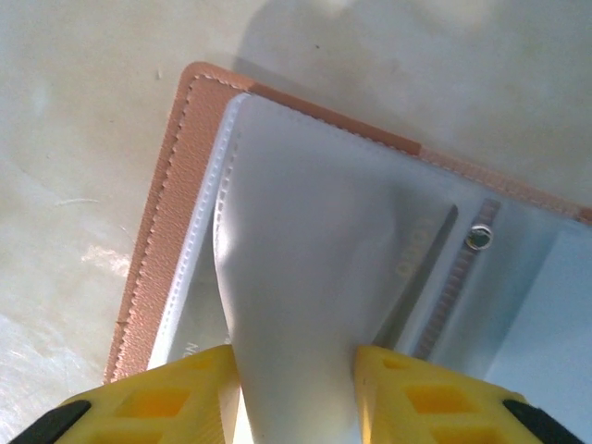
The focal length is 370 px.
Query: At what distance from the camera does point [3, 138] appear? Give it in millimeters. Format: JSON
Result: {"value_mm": 92}
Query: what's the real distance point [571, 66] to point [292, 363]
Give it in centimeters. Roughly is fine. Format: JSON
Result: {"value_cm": 10}
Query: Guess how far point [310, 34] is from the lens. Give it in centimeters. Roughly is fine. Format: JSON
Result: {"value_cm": 9}
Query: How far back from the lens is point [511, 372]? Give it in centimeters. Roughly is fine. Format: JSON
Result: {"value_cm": 10}
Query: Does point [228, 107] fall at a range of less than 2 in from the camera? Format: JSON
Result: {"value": false}
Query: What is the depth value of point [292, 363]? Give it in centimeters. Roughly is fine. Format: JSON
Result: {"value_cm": 10}
